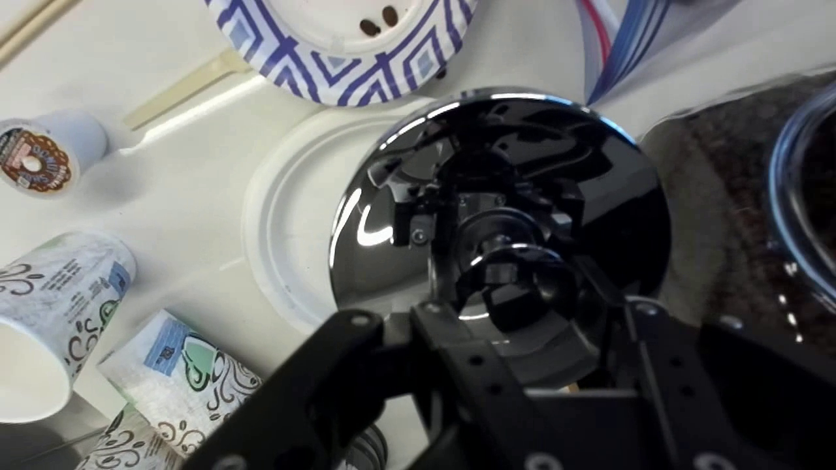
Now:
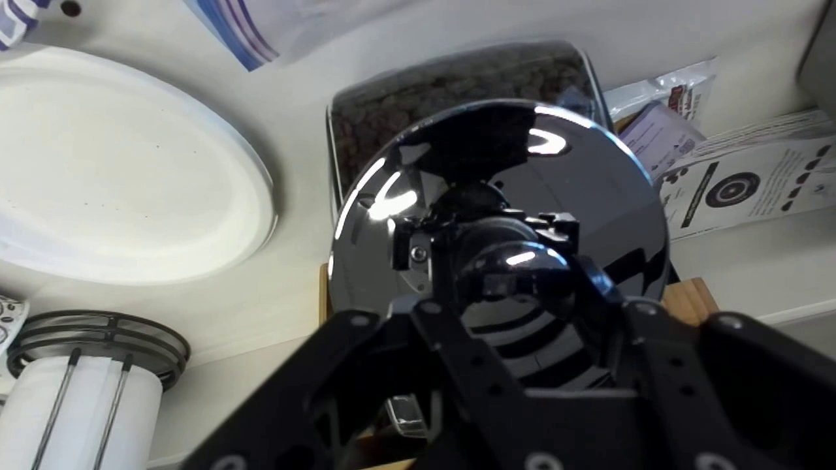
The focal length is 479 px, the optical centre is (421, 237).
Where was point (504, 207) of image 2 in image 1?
moved
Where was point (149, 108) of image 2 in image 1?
hidden
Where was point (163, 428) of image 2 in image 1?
out of view
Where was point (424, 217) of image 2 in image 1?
moved
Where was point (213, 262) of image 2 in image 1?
hidden
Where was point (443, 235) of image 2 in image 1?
moved
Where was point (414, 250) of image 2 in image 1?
moved
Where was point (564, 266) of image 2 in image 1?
moved
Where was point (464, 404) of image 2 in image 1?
on the gripper
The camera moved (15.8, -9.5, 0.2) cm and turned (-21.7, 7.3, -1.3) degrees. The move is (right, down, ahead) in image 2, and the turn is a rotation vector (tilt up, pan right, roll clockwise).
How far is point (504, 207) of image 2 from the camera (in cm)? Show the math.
Match in image 1: it moved, so can't triangulate
Depth: about 18.0 cm
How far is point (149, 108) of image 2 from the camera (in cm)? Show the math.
Match in image 1: hidden, so can't triangulate
Depth: about 29.3 cm
